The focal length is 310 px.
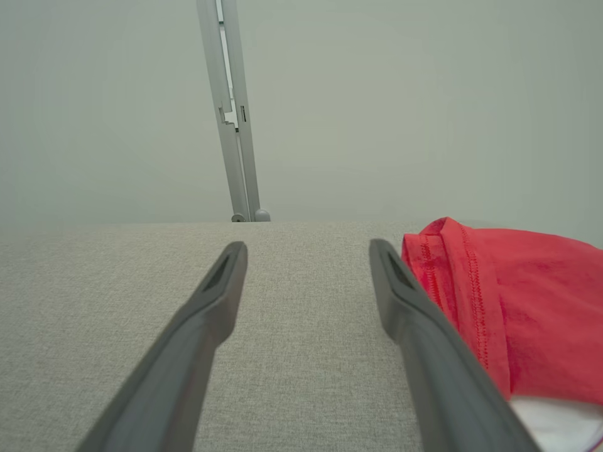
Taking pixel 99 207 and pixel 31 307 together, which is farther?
pixel 99 207

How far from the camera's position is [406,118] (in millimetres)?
689

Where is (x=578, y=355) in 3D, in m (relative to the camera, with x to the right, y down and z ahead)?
(0.166, 0.078, 0.182)

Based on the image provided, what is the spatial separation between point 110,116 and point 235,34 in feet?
1.17

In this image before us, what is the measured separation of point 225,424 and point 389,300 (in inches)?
7.62

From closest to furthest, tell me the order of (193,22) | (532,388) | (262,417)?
(532,388), (262,417), (193,22)

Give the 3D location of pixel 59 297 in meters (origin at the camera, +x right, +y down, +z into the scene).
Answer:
(-0.269, 0.080, 0.334)

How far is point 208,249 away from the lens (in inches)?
16.39

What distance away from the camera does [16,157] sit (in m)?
0.79

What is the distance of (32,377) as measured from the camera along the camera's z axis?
24.9 centimetres

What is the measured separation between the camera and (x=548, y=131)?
67.4cm

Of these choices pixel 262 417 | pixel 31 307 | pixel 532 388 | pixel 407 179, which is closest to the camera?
pixel 532 388

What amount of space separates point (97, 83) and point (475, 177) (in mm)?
907

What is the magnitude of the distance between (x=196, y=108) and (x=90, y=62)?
254 millimetres

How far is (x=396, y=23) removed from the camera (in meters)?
0.60

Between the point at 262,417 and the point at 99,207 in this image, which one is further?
the point at 99,207

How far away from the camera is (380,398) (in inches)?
8.95

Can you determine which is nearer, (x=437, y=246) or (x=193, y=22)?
(x=437, y=246)

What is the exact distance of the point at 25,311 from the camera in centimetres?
31.7

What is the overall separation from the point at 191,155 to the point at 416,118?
1.745 feet

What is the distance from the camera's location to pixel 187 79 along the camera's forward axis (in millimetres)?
674

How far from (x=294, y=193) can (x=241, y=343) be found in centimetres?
55.7

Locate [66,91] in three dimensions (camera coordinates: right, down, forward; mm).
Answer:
(-551, -317, 702)
